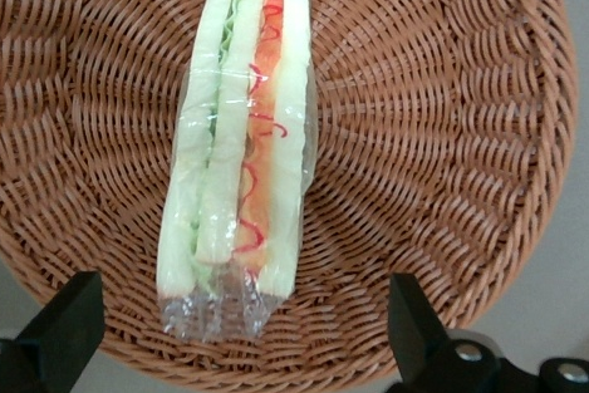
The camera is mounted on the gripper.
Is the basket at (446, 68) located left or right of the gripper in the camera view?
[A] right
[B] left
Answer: A
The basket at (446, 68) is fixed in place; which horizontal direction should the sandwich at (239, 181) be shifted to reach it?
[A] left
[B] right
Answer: B
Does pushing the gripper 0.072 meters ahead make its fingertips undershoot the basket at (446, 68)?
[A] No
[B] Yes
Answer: B
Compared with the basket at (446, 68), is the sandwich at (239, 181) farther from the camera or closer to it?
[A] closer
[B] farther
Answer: A
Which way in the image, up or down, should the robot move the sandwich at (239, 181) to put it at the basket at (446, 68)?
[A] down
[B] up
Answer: B
